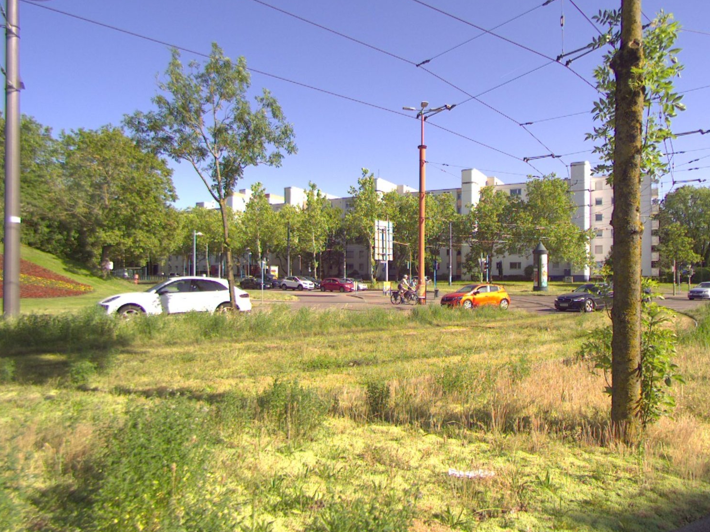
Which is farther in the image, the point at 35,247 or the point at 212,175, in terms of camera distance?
the point at 35,247

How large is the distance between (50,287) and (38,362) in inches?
982

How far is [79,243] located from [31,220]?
366 centimetres

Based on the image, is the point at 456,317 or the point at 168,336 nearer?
the point at 168,336

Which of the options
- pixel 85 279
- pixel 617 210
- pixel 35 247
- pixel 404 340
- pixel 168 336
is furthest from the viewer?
pixel 35 247

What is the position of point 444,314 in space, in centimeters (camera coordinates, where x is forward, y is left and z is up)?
(1515, -293, -153)

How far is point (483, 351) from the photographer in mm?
8023

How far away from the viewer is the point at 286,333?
1051 cm

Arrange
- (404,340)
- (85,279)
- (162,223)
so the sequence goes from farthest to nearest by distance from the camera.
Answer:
(162,223) > (85,279) > (404,340)

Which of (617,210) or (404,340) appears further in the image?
(404,340)

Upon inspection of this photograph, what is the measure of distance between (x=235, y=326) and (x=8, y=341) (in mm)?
4034

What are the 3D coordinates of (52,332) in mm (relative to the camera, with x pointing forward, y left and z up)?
(9092, 5476, -1169)

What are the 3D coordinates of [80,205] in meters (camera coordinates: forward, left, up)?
(37.39, 20.43, 4.34)

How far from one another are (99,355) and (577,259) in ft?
228

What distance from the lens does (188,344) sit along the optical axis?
349 inches

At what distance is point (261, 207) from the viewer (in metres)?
66.0

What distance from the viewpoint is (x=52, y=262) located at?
35.5m

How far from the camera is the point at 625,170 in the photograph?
137 inches

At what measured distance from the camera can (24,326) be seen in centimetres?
907

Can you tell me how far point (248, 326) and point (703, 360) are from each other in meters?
8.93

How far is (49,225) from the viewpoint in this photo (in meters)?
39.3

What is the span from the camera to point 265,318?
11.4 metres

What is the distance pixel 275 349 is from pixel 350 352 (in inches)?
51.5
